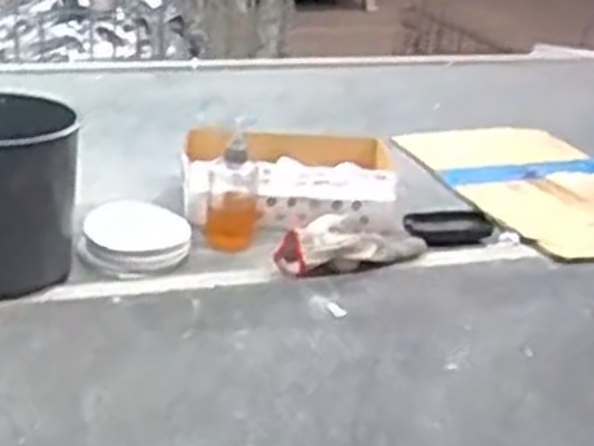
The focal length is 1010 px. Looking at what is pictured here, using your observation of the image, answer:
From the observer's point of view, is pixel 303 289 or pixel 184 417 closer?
pixel 184 417

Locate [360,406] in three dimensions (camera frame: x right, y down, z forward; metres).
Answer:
(0.057, 0.167, 0.929)

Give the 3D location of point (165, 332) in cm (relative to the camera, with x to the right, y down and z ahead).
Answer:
(-13.4, 11.1, 102.2)

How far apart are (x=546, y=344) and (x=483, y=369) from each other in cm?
8.9

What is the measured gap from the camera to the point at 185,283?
3.745 feet

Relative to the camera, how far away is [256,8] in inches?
95.41

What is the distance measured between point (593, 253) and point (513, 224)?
11.1 centimetres

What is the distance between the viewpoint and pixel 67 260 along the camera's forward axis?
3.596 ft

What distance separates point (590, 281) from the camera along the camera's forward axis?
1231mm

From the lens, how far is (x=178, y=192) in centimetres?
132.3

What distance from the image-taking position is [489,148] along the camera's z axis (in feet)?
5.562

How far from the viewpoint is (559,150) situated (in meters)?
1.684

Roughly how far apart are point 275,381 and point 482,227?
0.501m

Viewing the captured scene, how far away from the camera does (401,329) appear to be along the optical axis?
1065 mm

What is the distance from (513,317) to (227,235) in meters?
0.363

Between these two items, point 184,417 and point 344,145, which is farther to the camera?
point 344,145

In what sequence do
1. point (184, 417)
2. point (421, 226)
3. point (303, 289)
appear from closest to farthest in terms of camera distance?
point (184, 417) → point (303, 289) → point (421, 226)

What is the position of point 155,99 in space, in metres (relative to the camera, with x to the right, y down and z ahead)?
(-0.246, -0.214, 1.736)

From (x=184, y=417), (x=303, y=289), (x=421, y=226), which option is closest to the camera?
(x=184, y=417)

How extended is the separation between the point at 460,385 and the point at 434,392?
0.107 feet

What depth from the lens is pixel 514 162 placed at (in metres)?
1.680

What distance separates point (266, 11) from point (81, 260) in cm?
138.9
